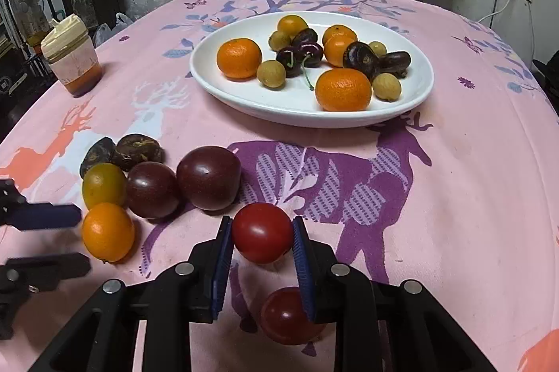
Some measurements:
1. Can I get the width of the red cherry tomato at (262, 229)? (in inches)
1.1 inches
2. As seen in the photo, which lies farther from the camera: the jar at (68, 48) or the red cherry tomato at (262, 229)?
the jar
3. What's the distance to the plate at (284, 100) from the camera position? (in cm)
20.9 centimetres
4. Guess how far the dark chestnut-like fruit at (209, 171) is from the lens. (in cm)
13.8 centimetres
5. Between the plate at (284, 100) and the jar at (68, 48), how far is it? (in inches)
12.5 inches
